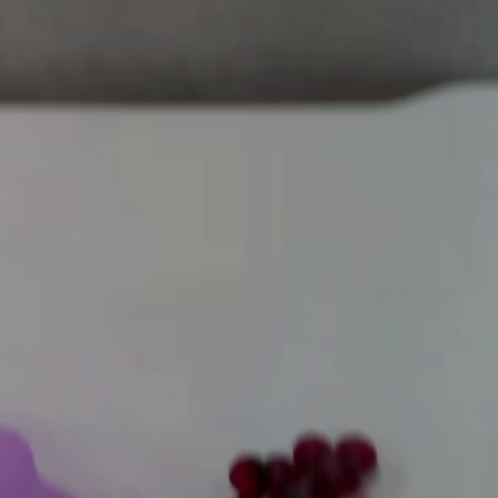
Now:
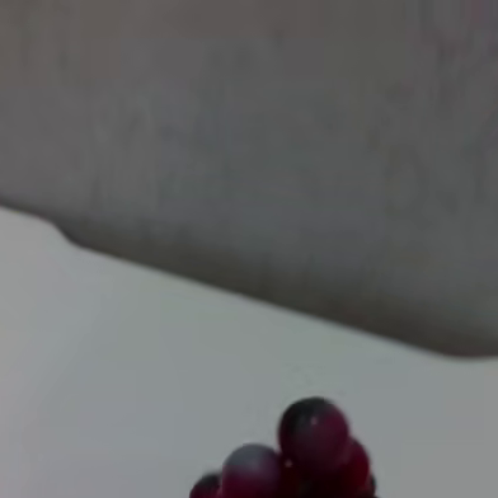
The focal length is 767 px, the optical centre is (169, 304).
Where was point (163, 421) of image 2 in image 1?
[106, 255]
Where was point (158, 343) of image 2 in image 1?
[88, 180]
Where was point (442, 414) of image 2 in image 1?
[378, 166]
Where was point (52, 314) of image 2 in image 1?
out of view
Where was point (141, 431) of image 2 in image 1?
[87, 270]
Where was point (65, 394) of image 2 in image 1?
[8, 256]
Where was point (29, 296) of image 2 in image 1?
out of view
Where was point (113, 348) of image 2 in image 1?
[46, 198]
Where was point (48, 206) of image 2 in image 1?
out of view
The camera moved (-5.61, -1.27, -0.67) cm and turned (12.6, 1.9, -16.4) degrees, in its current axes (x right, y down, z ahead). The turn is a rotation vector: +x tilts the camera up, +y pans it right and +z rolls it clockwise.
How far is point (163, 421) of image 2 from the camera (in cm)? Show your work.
Match in image 1: (106, 255)
Lens distortion: small
Without the rotation = (106, 255) rotated by (-12.6, -1.9, 16.4) degrees = (72, 403)
Disparity in x = 72 - 163 = -91 px
Pixels from centre = 72 - 169 = -97 px
Depth = (focal length * move right - pixels from centre * move ahead) / disparity = (767 * (-5.61) - (-97) * (-0.67)) / (-91) = (-4302.87 - 64.99) / (-91) = -4367.86 / (-91) = 48.0 cm
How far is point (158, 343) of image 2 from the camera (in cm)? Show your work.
Match in image 1: (88, 180)
Lens distortion: small
Without the rotation = (88, 180) rotated by (-12.6, -1.9, 16.4) degrees = (78, 326)
Disparity in x = 78 - 158 = -80 px
Pixels from centre = 78 - 169 = -91 px
Depth = (focal length * move right - pixels from centre * move ahead) / disparity = (767 * (-5.61) - (-91) * (-0.67)) / (-80) = (-4302.87 - 60.97) / (-80) = -4363.84 / (-80) = 54.5 cm
